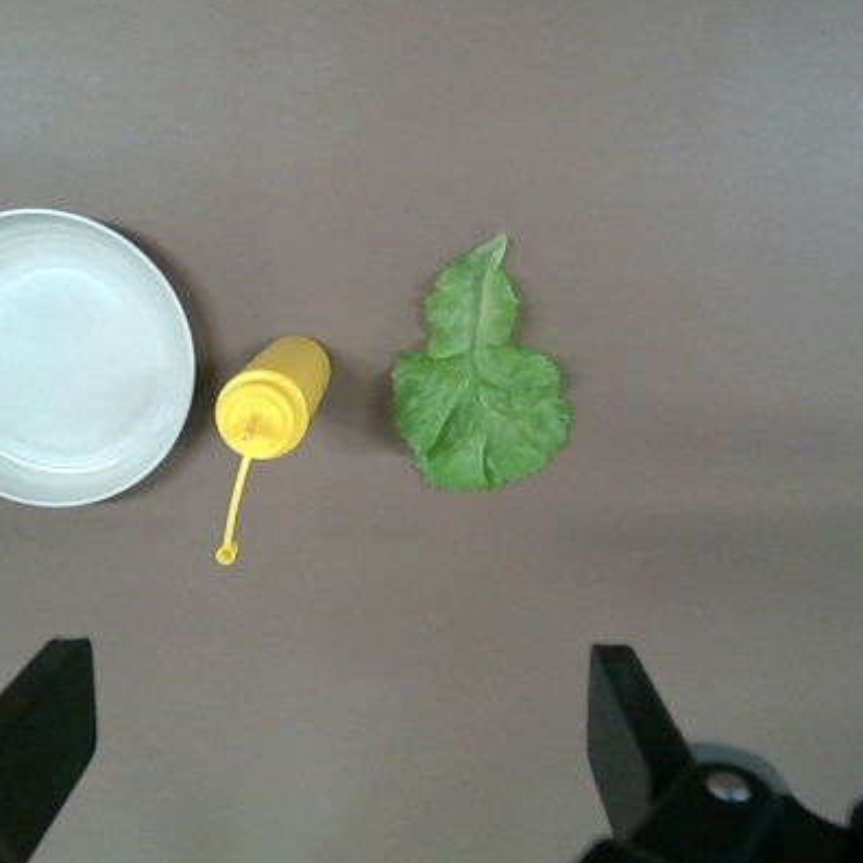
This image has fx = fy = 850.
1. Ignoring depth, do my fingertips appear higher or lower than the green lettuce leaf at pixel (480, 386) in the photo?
lower
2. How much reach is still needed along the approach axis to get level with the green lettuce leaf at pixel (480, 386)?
39.2 centimeters
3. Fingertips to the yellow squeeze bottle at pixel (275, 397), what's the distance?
26.8 centimeters
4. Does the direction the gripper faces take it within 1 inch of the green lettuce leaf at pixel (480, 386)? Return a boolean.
false
